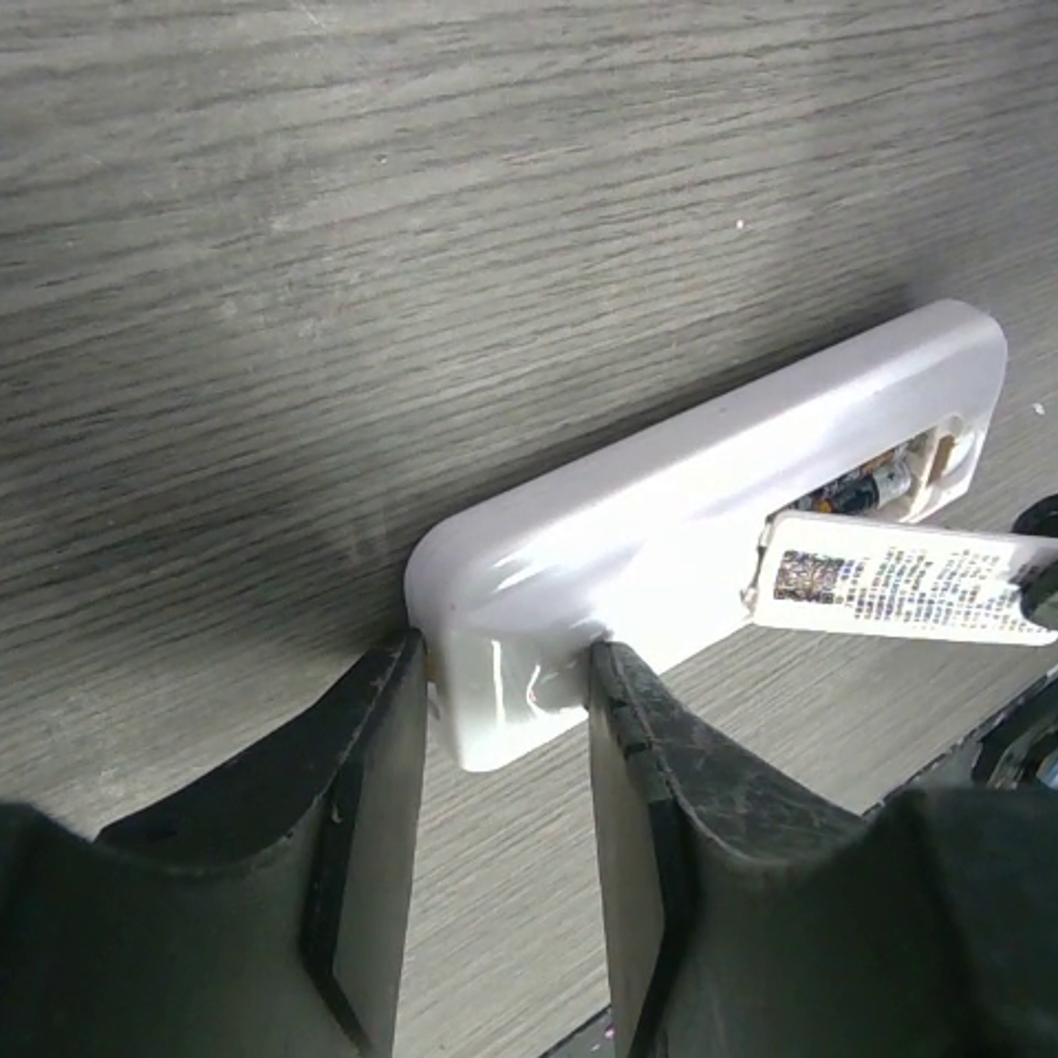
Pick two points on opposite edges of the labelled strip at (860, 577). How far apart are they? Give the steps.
Real span ≈ 4.6 cm
Opposite edges: (757, 566), (1018, 594)
Span in the image = √((1018 - 757)² + (594 - 566)²) = 262 px
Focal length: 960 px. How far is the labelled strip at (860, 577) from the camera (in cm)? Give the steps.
Distance from the camera = focal length · real span / span in the image = 960 · 4.6 / 262 = 16.9 cm
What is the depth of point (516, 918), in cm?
23.1
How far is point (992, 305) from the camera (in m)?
0.22
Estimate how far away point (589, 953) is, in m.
0.27
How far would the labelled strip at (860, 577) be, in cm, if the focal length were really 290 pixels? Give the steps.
Distance from the camera = focal length · real span / span in the image = 290 · 4.6 / 262 = 5.1 cm
